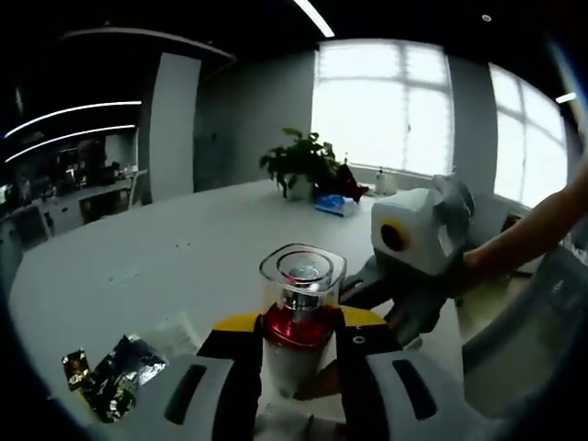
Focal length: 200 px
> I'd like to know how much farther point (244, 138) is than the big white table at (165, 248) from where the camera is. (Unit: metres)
2.30 m
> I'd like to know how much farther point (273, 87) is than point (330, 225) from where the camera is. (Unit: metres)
1.69 m
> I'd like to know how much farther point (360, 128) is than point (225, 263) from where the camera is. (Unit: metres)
1.69 m
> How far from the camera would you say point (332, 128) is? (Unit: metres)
2.21 m
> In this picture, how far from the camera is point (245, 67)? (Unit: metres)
2.36 m
